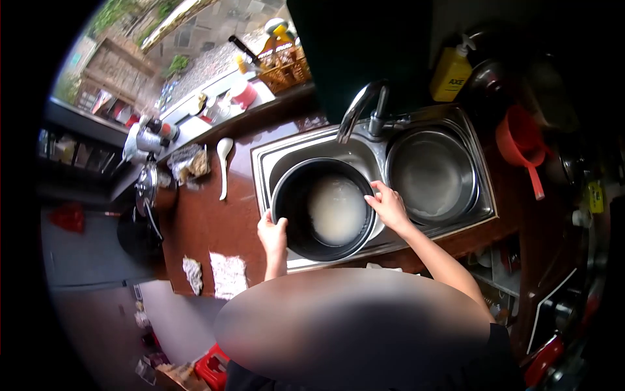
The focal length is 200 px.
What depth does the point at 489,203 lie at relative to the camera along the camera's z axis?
0.545 meters

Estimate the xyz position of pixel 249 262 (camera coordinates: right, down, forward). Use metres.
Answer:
(-0.297, 0.219, 0.602)

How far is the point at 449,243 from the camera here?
0.541 meters

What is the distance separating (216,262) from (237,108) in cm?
54.7

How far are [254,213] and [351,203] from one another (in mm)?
323

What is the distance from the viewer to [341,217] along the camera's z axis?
52.6 centimetres

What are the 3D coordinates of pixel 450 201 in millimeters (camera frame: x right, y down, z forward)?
(405, 14, 638)

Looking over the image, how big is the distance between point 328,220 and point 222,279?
0.463m

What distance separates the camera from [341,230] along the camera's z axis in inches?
20.63

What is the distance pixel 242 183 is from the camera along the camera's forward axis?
63.6cm

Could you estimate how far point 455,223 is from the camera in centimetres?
55.8

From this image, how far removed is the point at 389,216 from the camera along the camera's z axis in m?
0.389

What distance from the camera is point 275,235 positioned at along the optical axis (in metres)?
0.387

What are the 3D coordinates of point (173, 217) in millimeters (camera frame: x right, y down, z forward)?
(-723, 87, 659)

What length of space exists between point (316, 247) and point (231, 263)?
1.084 feet

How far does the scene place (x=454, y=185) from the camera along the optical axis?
64.7cm
